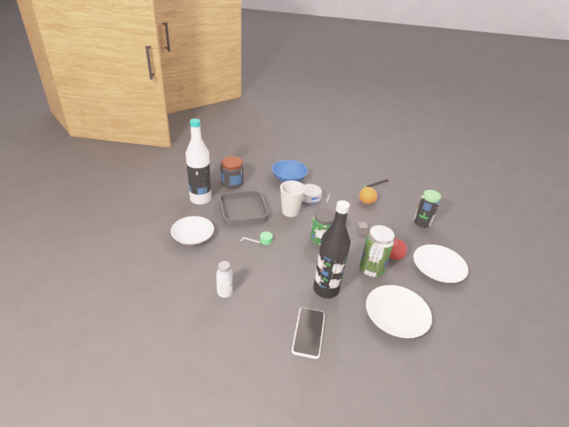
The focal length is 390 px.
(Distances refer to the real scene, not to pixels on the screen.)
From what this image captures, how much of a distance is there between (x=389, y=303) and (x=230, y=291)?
0.443 metres

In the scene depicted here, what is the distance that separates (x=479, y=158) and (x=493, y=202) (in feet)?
1.189

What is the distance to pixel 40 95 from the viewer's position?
6.640 feet

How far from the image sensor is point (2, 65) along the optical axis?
231.1 cm

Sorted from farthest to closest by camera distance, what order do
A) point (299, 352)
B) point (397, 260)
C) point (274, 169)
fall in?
point (274, 169), point (397, 260), point (299, 352)

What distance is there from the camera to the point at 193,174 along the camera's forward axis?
1.329 m

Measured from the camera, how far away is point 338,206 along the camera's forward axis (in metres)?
0.942

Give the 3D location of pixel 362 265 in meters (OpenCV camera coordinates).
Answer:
(0.233, 0.156, 1.181)

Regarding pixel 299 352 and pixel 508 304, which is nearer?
pixel 299 352

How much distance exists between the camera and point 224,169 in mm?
1444

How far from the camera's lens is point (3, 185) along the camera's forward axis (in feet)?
4.619

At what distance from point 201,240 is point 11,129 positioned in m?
1.162

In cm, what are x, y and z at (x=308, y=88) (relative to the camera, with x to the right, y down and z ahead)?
(14.3, -75.0, 237.2)

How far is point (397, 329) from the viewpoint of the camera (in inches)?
40.63

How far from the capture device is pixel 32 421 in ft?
2.617

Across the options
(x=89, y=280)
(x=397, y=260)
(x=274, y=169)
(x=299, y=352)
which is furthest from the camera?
(x=274, y=169)

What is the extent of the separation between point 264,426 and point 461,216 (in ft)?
3.392

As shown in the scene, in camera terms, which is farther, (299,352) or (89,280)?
(89,280)

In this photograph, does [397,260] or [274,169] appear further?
[274,169]

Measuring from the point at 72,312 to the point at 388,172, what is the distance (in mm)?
1257

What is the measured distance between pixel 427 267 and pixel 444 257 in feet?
0.267

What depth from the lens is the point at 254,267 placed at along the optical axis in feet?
3.868

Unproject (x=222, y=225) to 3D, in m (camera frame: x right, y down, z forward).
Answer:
(-0.205, 0.042, 1.318)
